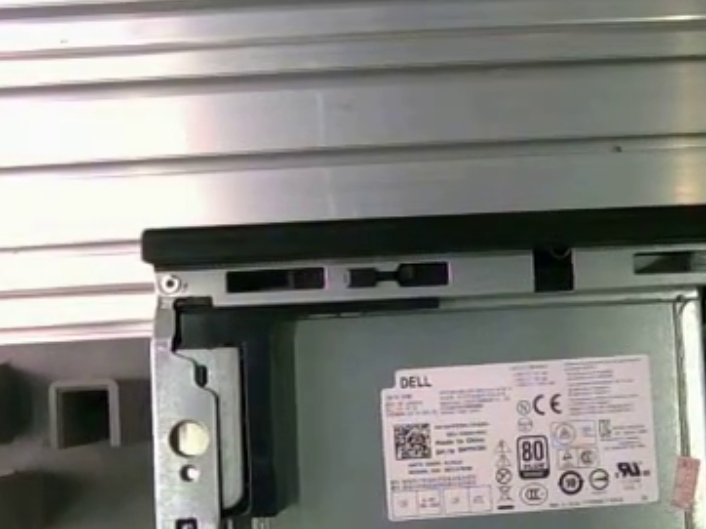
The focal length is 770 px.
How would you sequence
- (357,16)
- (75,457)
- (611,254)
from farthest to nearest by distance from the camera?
1. (357,16)
2. (75,457)
3. (611,254)

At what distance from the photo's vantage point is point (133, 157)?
400 mm

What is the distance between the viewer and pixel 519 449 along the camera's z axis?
21.0cm

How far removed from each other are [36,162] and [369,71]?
0.170 meters

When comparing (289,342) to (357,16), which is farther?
(357,16)

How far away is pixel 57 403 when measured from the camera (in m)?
0.338

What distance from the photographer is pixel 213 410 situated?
205 millimetres

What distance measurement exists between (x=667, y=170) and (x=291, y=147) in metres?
0.187

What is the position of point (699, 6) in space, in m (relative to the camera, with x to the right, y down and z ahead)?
(0.175, -0.130, 0.388)

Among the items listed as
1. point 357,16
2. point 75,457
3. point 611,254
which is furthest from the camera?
point 357,16

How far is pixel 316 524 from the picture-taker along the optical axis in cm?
21.2

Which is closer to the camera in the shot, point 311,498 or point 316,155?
point 311,498

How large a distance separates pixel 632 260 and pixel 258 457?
0.115 m

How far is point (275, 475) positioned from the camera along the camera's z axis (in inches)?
8.28

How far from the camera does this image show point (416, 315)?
0.217m

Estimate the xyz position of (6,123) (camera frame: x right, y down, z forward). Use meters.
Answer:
(-0.169, -0.068, 0.408)

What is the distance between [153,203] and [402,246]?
0.712ft

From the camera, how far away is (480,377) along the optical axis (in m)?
0.214

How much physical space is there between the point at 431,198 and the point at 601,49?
0.374 ft

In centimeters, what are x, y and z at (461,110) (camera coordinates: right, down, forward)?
(5.4, -7.6, 39.0)

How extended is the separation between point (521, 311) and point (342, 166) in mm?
193

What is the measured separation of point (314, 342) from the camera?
21.8 centimetres

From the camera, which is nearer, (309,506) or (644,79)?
(309,506)
